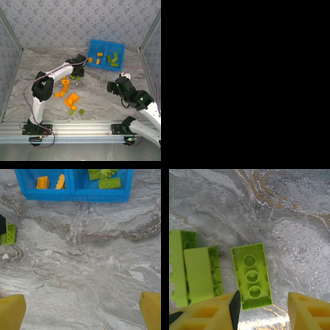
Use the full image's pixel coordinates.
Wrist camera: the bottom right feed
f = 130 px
Prompt: what is distance between the point at x=307, y=227 and the upturned green brick at x=251, y=276
[millimeters] Use a full sentence.
Response: The straight-line distance between the point at x=307, y=227 and the upturned green brick at x=251, y=276 is 79 millimetres.

Prompt: How far off is the point at x=277, y=254 from whoever took this picture, in millimeters? Use a full sentence.
Response: The camera's distance to the point at x=277, y=254 comes out to 140 millimetres.

Prompt: depth from camera for the point at x=307, y=227
[millimeters] Use a full sentence.
Response: From the look of it, the point at x=307, y=227 is 137 millimetres from the camera.

Prompt: Estimate the camera's range to the upturned green brick at x=251, y=276. [millimeters] Use a full sentence.
Response: Looking through the camera, the upturned green brick at x=251, y=276 is about 130 millimetres away.

